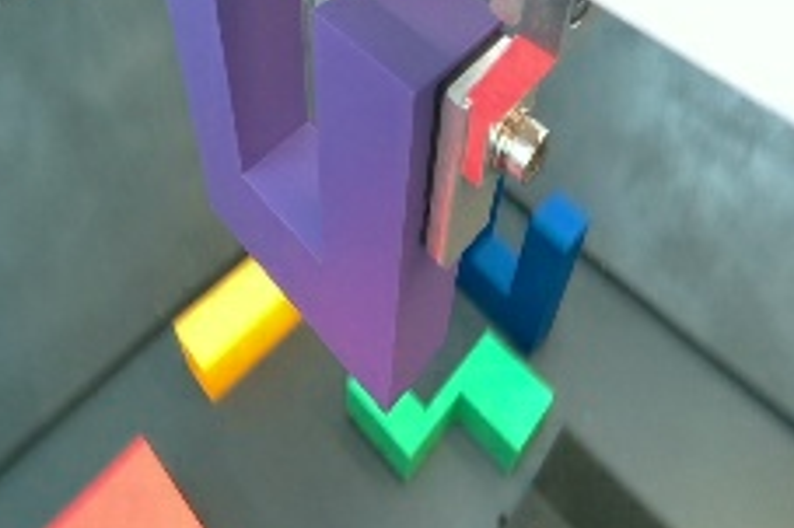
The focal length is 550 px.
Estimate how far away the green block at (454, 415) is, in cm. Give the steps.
Real span ≈ 12.7 cm
Opposite edges: (373, 443), (546, 385)
Span in pixels = sqrt((546 - 373)^2 + (443 - 385)^2) = 182 px
Depth = focal length * real span / span in pixels = 550 * 12.7 / 182 = 38.4 cm
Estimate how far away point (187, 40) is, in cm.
18.0
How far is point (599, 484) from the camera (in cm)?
35.5
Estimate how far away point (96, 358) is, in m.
0.412
